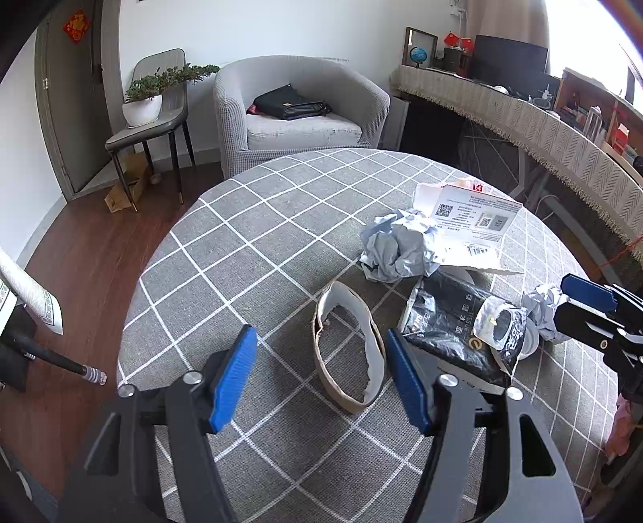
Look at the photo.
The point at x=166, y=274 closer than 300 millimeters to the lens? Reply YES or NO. YES.
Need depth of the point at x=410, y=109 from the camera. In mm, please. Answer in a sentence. It's roughly 1142 millimeters from the lens.
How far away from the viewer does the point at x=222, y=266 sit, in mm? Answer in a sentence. It's 156 millimeters away.
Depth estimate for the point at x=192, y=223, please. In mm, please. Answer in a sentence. I'd say 182 millimeters.
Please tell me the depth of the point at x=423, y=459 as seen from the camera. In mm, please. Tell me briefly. Somewhere near 84 millimeters.
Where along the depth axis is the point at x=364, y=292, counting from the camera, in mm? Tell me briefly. 152 millimeters, roughly.
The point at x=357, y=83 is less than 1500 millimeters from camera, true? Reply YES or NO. YES.
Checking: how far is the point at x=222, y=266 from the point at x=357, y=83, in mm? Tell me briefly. Around 1108 millimeters, point to point.
